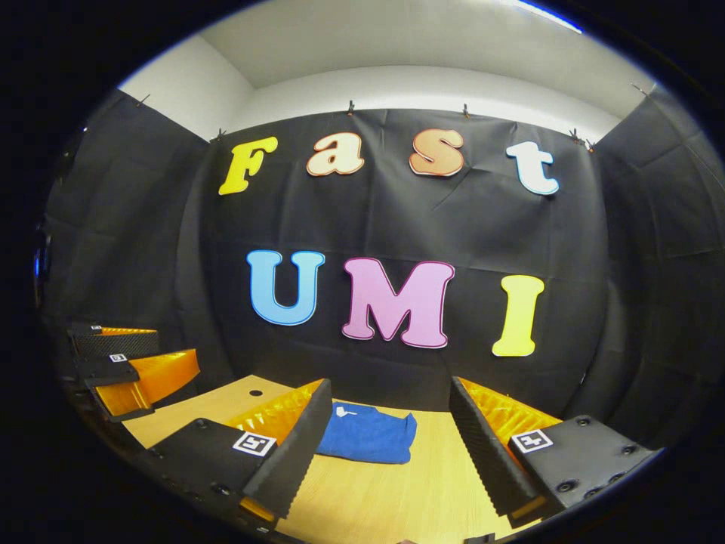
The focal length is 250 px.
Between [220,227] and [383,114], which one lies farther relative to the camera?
[220,227]

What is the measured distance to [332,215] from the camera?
869 mm

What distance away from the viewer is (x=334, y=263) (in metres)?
0.86

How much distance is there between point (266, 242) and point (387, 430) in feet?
2.92

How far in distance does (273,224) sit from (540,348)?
1.13 m

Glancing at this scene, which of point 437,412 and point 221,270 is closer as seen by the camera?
point 437,412

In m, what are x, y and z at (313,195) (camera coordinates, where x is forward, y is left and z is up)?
(0.891, 0.195, 0.338)

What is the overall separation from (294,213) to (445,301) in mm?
665

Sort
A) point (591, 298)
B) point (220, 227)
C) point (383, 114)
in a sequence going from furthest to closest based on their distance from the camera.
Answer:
point (220, 227)
point (383, 114)
point (591, 298)

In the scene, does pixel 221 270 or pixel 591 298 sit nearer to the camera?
pixel 591 298

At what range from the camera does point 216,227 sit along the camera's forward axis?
993 millimetres

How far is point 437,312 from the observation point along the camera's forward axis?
745 mm

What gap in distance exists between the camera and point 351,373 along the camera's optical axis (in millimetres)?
836

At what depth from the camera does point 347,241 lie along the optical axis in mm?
847

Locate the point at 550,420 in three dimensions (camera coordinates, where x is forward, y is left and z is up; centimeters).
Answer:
(6.0, -7.8, -7.2)

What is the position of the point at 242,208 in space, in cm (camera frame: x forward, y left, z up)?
(95.1, 54.2, 31.7)

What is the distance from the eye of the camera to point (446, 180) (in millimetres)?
772

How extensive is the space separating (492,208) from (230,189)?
1111 millimetres

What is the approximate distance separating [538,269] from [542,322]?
209mm

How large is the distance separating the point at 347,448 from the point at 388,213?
0.85 meters

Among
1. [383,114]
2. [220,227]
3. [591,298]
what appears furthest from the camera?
[220,227]

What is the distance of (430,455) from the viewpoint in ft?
1.51

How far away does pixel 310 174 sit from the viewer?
0.90m
